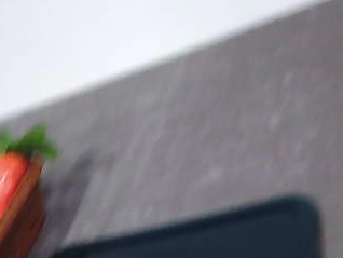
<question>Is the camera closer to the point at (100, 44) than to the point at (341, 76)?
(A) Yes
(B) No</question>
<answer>B</answer>
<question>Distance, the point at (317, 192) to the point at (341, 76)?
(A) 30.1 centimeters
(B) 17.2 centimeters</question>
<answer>B</answer>
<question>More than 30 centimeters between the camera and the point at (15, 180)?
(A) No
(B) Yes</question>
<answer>B</answer>
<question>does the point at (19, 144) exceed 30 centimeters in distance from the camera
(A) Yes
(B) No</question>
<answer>A</answer>
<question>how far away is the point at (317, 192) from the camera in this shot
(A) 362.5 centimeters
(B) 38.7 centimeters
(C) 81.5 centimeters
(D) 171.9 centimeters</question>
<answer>B</answer>
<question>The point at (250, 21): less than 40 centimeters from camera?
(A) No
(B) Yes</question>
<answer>A</answer>
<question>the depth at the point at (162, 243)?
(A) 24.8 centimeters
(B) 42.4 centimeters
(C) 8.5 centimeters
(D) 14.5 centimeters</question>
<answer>B</answer>
